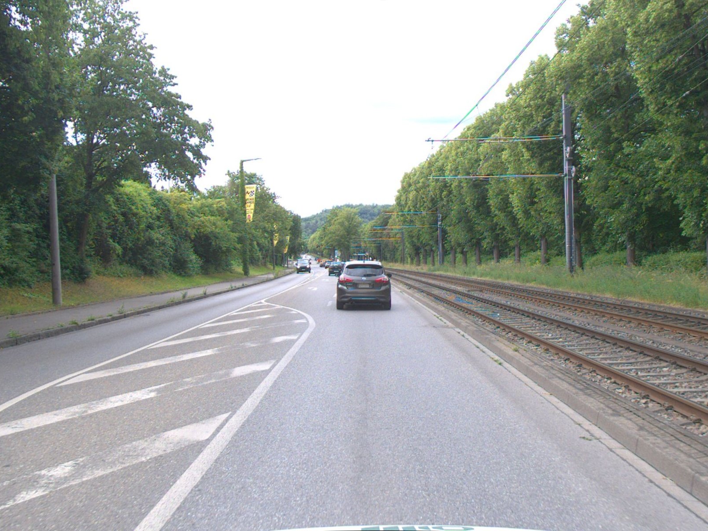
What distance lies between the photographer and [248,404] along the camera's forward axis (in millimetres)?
7821

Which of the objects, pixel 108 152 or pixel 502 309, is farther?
pixel 108 152

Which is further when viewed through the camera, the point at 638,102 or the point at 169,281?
the point at 169,281

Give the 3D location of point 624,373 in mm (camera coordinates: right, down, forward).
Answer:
(3626, 1384, 9463)

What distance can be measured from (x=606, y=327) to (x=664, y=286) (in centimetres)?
855

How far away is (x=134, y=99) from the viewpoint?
32347mm

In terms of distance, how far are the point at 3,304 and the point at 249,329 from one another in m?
10.4

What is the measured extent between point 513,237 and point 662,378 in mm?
49101

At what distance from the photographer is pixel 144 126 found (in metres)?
28.1

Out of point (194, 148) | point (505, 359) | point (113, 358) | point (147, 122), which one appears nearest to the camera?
point (505, 359)

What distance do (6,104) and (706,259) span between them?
2496 centimetres

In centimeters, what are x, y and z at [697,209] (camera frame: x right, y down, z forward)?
(1330, -205, 2722)

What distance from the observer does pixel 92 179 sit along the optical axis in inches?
1237

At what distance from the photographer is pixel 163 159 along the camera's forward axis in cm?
3185

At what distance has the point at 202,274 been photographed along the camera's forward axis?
55.7 meters

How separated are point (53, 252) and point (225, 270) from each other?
37518 mm

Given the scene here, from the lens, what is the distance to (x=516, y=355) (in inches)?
424

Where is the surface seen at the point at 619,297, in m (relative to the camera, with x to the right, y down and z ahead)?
(9.82, 1.12, 26.06)

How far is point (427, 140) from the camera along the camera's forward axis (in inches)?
1529

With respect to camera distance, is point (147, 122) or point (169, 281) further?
point (169, 281)

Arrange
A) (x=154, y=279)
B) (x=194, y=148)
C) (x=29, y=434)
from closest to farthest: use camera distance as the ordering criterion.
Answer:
(x=29, y=434)
(x=194, y=148)
(x=154, y=279)

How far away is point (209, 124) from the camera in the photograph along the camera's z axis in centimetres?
3278

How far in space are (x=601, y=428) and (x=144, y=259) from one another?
3725 cm
